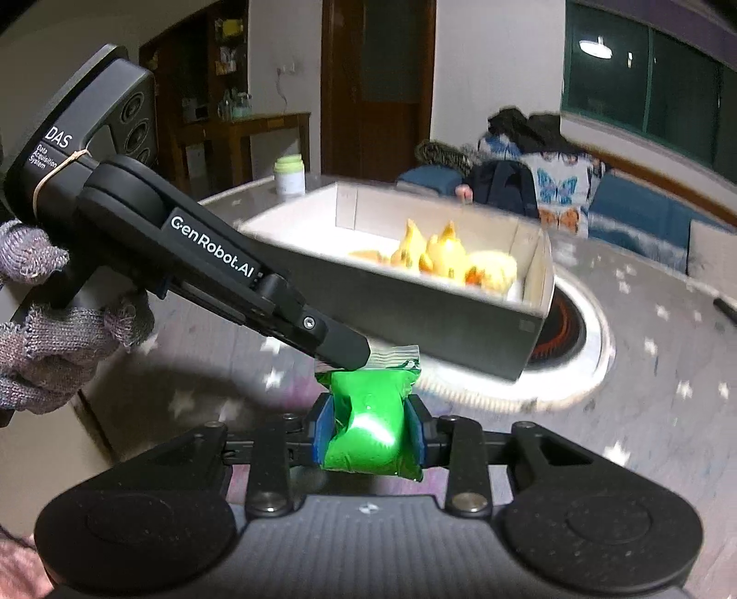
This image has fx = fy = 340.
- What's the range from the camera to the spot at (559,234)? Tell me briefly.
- 545mm.
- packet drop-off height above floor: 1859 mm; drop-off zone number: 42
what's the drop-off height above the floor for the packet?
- 1859 mm
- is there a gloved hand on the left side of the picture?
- yes, a hand in a grey knitted glove is on the left.
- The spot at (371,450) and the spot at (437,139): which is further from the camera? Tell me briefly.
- The spot at (437,139) is the farther one.
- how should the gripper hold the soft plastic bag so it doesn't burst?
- gently, with a light squeeze
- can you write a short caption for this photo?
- A gripper holds a small bright packet above a table with an open box on it.
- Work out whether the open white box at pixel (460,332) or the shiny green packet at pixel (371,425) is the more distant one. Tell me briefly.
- I think the open white box.
